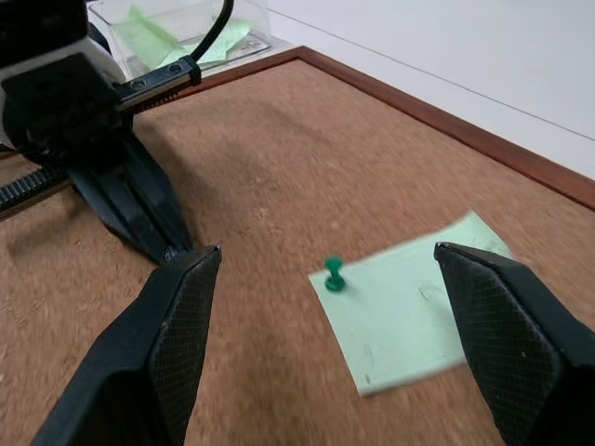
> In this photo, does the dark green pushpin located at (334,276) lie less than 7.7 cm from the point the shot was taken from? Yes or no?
No.
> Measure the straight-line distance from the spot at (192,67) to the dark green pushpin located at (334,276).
About 12.4 cm.
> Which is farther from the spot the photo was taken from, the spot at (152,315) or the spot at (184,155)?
The spot at (184,155) is deeper.
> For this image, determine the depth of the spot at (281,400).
It's 11.6 cm away.
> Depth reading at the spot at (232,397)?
Somewhere near 11.8 cm.
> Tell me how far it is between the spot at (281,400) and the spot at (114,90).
Roughly 13.9 cm.
